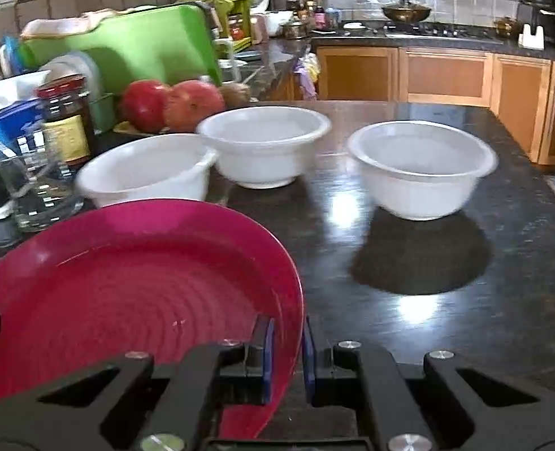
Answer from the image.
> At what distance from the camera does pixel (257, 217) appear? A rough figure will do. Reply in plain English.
37 centimetres, roughly.
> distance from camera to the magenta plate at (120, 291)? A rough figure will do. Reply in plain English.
Depth: 18 centimetres.
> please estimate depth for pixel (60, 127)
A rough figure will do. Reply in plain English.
Close to 42 centimetres.
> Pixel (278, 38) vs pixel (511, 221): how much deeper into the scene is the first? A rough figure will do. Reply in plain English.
Roughly 206 centimetres farther from the camera.
